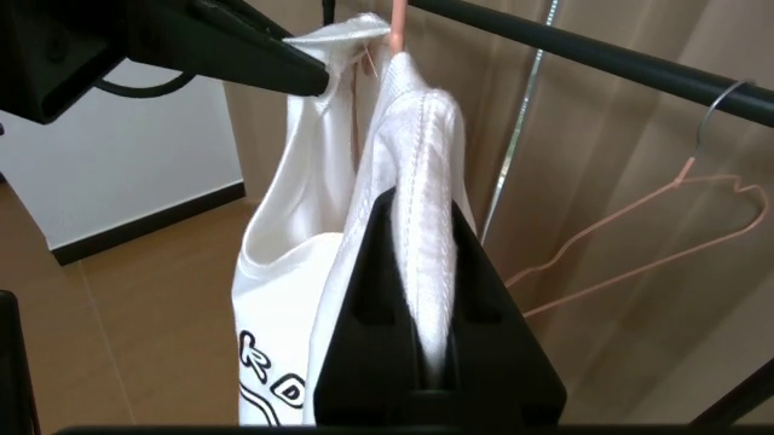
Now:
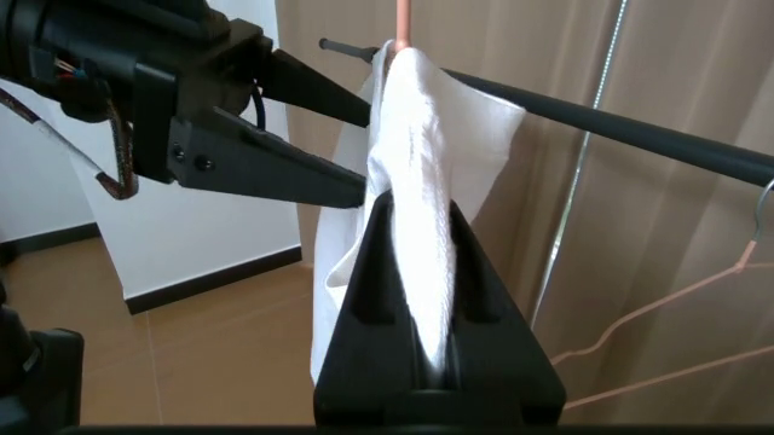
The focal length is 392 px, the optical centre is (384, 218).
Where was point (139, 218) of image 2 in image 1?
[53, 159]
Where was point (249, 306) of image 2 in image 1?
[195, 247]
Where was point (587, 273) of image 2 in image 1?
[532, 194]
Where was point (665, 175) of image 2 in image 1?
[610, 95]
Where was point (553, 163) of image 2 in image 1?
[504, 85]
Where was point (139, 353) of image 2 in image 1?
[79, 304]
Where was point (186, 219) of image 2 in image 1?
[111, 158]
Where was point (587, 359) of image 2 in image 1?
[529, 273]
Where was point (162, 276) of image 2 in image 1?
[92, 222]
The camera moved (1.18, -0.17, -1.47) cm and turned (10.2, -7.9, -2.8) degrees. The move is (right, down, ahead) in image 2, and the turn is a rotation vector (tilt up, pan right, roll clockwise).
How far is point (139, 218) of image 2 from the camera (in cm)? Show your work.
Match in image 1: (53, 159)
Lens distortion: small
Corrected for the turn = (53, 159) rotated by (-10.2, 7.9, 2.8) degrees = (141, 218)
Disparity in x = 141 - 139 = 2 px, too small to triangulate
Estimated depth ~ 172.2 cm
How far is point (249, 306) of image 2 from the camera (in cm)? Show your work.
Match in image 1: (195, 247)
Lens distortion: small
Corrected for the turn = (195, 247) rotated by (-10.2, 7.9, 2.8) degrees = (251, 307)
Disparity in x = 251 - 249 = 2 px, too small to triangulate
Estimated depth ~ 190.5 cm
